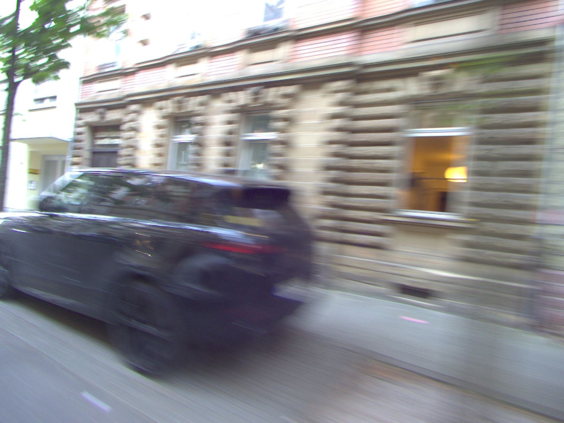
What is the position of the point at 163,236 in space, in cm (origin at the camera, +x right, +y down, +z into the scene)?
(-99, 20, 289)

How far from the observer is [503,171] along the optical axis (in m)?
2.30

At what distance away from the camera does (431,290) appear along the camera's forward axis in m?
5.83

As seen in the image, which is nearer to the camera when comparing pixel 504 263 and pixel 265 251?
pixel 504 263

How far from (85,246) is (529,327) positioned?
5.96 meters

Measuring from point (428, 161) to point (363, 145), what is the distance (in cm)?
577

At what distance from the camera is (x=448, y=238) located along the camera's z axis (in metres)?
5.82

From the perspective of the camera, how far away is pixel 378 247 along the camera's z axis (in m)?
6.34

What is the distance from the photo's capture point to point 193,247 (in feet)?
9.26

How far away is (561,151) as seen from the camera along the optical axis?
5.01 meters

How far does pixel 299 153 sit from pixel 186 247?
4.79m

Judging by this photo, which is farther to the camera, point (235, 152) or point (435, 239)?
point (235, 152)

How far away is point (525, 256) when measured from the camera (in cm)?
519

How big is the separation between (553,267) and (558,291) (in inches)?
13.3

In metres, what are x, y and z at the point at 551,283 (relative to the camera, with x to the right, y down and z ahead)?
(3.87, 1.00, 4.92)

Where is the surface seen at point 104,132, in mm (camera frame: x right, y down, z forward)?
(-6182, -2663, 12250)

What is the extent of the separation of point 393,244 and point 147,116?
7505 millimetres

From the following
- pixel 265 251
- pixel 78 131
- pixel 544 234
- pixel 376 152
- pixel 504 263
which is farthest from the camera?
pixel 78 131

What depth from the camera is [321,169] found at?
6.89 metres

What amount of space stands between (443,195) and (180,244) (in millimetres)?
12607

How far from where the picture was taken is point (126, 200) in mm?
3379

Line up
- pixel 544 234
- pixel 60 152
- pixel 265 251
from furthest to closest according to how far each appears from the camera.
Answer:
pixel 60 152 → pixel 544 234 → pixel 265 251

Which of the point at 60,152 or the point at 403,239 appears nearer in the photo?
the point at 403,239
